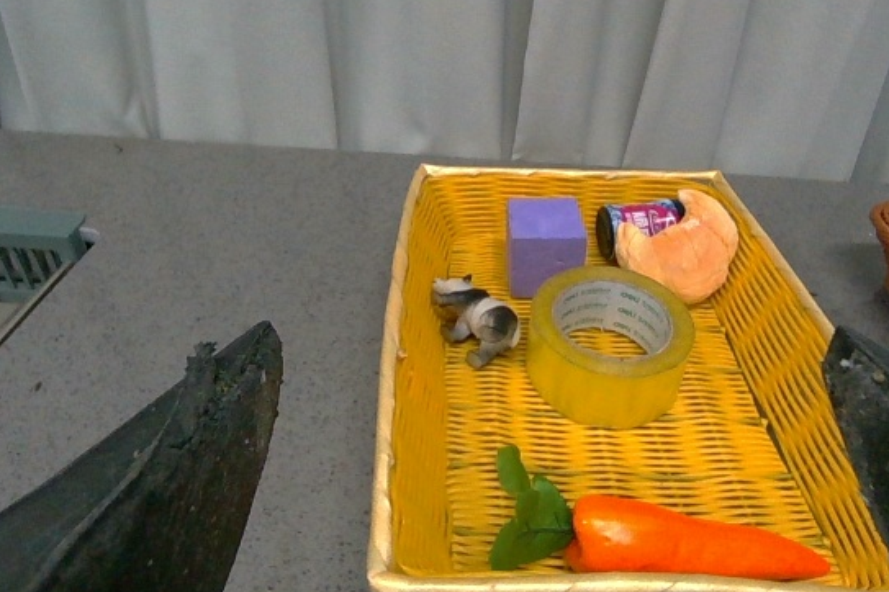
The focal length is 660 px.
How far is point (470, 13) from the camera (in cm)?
64.3
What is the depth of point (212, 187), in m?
0.66
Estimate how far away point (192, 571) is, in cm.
7.6
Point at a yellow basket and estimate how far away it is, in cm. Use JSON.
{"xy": [745, 450], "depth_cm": 41.3}
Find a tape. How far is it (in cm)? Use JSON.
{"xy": [619, 393], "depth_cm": 40.4}
